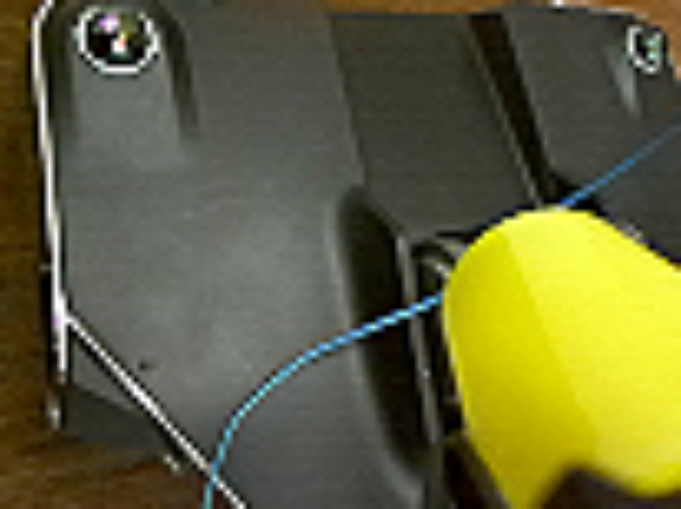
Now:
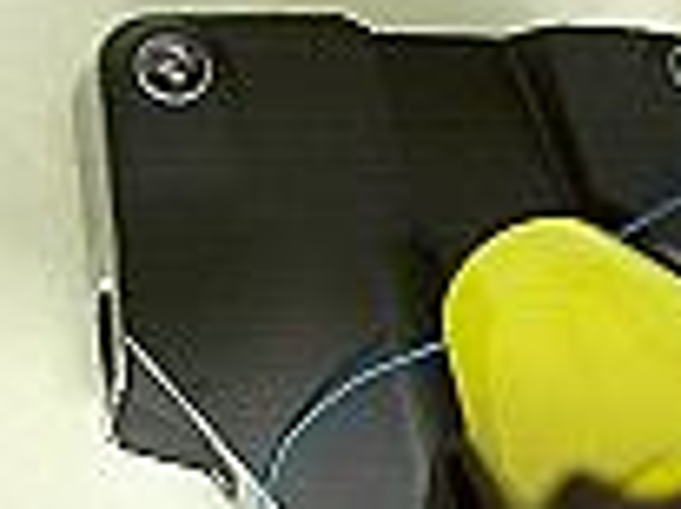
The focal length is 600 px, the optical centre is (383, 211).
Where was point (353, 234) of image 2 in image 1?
[305, 208]
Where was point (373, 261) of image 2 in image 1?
[325, 235]
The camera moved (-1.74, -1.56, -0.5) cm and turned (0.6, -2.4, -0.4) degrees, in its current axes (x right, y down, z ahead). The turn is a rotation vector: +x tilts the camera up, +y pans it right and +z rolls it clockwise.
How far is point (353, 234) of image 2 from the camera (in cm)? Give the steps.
Same point in image 1: (305, 208)
Lens distortion: small
With the camera's turn undone = (305, 208) rotated by (-0.6, 2.4, 0.4) degrees = (330, 214)
Disparity in x = 330 − 353 = -23 px
Pixels from centre = 330 − 383 = -53 px
Depth = (focal length × move right − pixels from centre × move ahead) ÷ disparity = (600 × (-1.74) − (-53) × (-0.5)) ÷ (-23) = (-1044 − 26.5) ÷ (-23) = -1070.5 ÷ (-23) = 46.5 cm
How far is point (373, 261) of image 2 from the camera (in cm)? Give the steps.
Same point in image 1: (325, 235)
Lens distortion: small
With the camera's turn undone = (325, 235) rotated by (-0.6, 2.4, 0.4) degrees = (350, 241)
Disparity in x = 350 − 373 = -23 px
Pixels from centre = 350 − 383 = -33 px
Depth = (focal length × move right − pixels from centre × move ahead) ÷ disparity = (600 × (-1.74) − (-33) × (-0.5)) ÷ (-23) = (-1044 − 16.5) ÷ (-23) = -1060.5 ÷ (-23) = 46.1 cm
